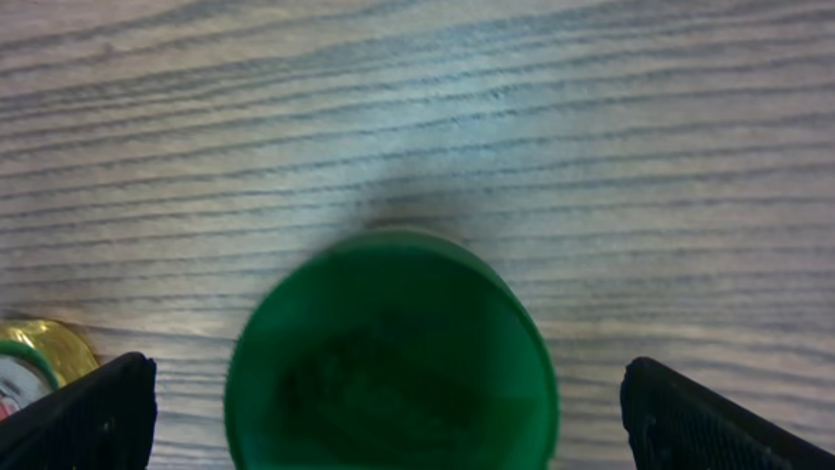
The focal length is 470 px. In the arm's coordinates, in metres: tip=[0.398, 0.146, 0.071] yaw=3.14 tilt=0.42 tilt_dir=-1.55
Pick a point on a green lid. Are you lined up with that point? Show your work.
Green lid: at (393, 370)
Spot straight below the gripper: (398, 380)
Offset right in the image ≈ -0.001 m
Offset up in the image ≈ 0.004 m
Image right, in the arm's axes = (cos(yaw), sin(yaw)) = (cos(3.14), sin(3.14)) = (-1.000, 0.002)
Image up, in the arm's axes = (-sin(yaw), cos(yaw)) = (-0.002, -1.000)
Move = offset right × image right + offset up × image up = -0.001 × (-1.000, 0.002) + 0.004 × (-0.002, -1.000) = (0.001, -0.004) m
New position = tip + move = (0.398, 0.146) + (0.001, -0.004) = (0.399, 0.142) m
Length of the move = √(0.001² + (-0.004)²) = 0.004 m
Lined up (within 0.02 m)? 0.004 < 0.02, so yes
